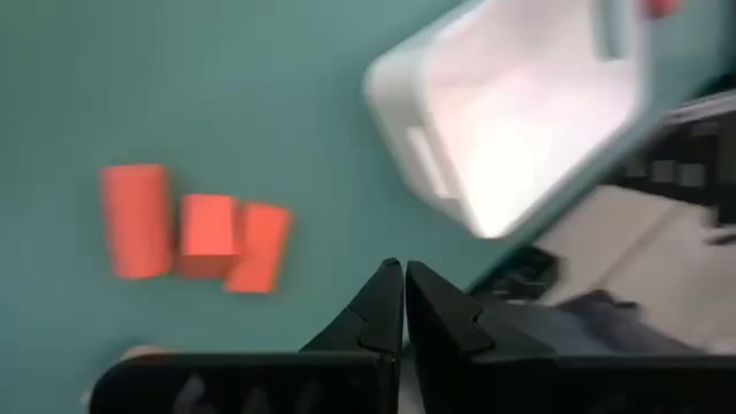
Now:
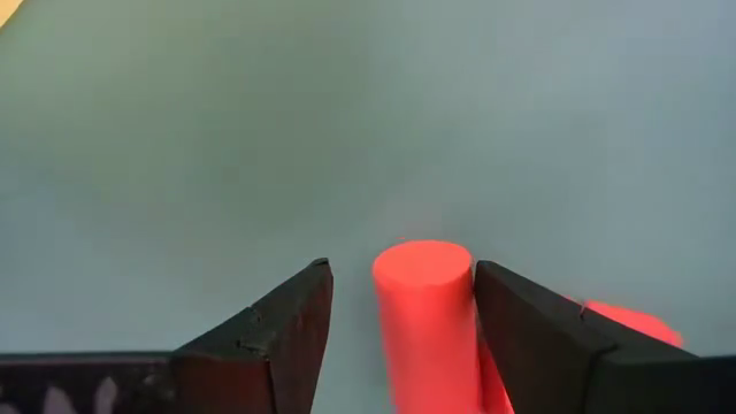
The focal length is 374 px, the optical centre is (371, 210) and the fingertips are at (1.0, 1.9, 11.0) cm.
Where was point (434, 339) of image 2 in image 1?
[138, 217]
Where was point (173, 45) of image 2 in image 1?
out of view
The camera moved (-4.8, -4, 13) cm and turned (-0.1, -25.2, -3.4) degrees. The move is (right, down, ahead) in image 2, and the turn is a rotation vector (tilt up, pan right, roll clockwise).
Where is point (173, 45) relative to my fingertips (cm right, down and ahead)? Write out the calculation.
Match in image 1: out of view, so can't triangulate
Depth ≈ 10.2 cm
Right of the camera = (x - centre x) × depth / focal length = (173 - 371) × 10.2 / 374 = -5.4 cm
Down from the camera = (y - centre y) × depth / focal length = (45 - 210) × 10.2 / 374 = -4.5 cm
Offset = (right, down, depth) - fingertips = (-5.4, -4.5, 10.2) - (1.0, 1.9, 11.0) = (-6.4, -6.4, -0.8) cm
Is that point where the fingertips would close? no
